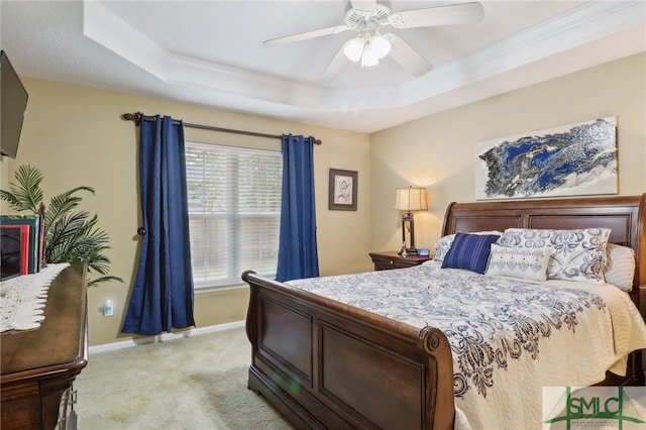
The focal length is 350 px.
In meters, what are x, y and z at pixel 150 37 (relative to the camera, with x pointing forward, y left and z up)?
(2.78, 1.38, 1.42)

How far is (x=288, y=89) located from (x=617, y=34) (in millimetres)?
2772

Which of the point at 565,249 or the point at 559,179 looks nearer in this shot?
the point at 565,249

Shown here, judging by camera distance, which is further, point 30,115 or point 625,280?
point 30,115

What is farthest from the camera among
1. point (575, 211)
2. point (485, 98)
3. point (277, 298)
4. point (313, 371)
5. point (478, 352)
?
point (485, 98)

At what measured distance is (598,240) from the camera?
96.6 inches

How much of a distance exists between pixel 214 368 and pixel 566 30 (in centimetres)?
377

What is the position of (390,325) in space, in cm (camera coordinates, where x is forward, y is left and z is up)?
(139, -27, -44)

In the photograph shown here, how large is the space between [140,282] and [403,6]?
3.27m

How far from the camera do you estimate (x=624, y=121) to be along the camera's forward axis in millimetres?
2684

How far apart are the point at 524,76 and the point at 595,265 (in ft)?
5.58

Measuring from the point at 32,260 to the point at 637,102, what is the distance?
401 centimetres

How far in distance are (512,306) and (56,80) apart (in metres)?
3.95

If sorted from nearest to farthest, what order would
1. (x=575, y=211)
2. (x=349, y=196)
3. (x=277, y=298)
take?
(x=277, y=298) < (x=575, y=211) < (x=349, y=196)

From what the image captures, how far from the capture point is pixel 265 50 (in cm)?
304

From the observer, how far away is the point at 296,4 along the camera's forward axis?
93.6 inches

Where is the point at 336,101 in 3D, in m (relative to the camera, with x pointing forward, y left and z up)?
(4.02, -0.16, 1.31)

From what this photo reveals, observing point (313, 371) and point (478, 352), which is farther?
point (313, 371)

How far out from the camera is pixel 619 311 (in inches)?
85.1

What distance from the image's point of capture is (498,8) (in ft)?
8.02

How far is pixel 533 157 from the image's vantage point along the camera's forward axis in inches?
126

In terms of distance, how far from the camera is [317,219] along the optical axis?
15.3 ft

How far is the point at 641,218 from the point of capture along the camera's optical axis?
8.11ft
